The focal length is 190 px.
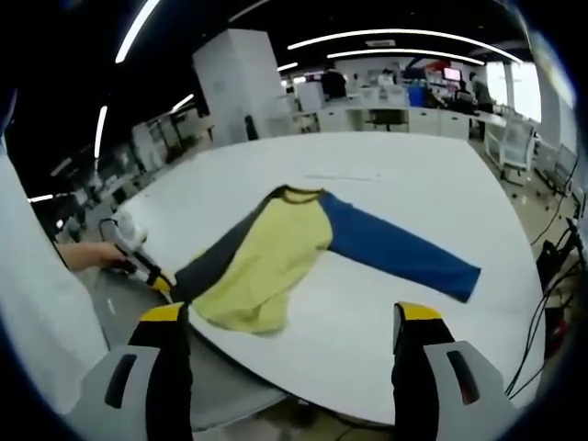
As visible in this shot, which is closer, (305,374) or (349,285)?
(305,374)

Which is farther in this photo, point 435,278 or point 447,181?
point 447,181

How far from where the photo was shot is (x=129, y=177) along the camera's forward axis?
393.6 cm

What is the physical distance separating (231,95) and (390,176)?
3044 millimetres

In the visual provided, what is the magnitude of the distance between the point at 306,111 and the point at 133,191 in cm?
492.6

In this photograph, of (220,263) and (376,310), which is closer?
(376,310)

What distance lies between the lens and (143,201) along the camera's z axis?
3.660 ft

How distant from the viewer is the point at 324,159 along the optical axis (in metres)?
0.780

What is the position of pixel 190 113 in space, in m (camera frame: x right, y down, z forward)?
(-2.887, -3.103, 4.476)

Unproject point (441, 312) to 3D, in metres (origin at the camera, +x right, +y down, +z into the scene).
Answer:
(0.235, 0.143, 0.211)

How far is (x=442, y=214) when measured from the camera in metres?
0.366

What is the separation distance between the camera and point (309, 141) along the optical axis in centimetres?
107.4

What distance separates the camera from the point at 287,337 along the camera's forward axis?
10.31 inches

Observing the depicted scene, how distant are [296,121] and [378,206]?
303.5 centimetres

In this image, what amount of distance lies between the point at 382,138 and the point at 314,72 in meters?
5.125

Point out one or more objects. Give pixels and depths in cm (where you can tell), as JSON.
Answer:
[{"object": "tall white cabinet", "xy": [234, 87], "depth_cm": 246.3}, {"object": "white office chair", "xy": [514, 142]}]

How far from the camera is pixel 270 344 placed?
0.257 m

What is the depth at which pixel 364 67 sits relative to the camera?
13.751 feet
